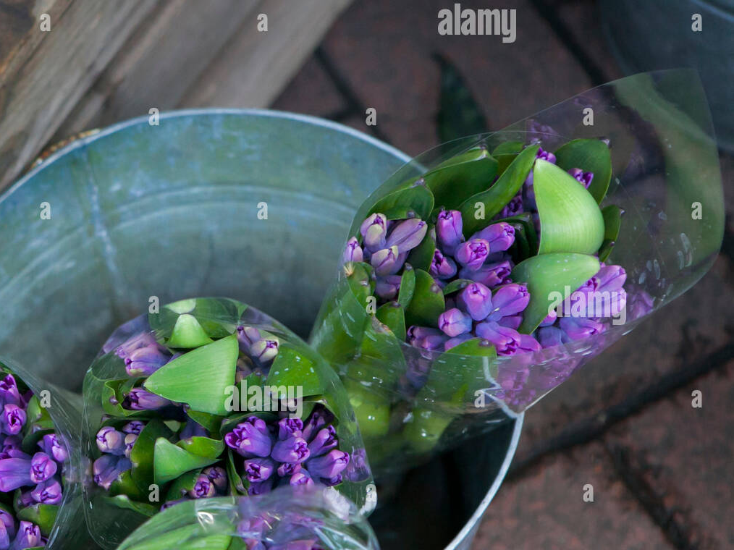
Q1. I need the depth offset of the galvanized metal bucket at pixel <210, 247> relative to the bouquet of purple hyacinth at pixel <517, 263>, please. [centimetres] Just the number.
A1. 18.1

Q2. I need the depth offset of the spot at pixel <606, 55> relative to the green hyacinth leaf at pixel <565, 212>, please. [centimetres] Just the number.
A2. 42.6

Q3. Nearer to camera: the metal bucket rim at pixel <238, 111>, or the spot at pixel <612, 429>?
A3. metal bucket rim at pixel <238, 111>

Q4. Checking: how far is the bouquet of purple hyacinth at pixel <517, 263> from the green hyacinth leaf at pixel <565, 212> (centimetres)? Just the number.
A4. 3.6

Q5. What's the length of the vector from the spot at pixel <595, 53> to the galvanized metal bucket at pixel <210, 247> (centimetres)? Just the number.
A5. 38.7

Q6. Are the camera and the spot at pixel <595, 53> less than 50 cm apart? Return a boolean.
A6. False

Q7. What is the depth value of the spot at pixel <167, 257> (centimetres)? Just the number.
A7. 86.7

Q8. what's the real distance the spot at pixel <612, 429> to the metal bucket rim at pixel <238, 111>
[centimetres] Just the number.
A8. 36.9

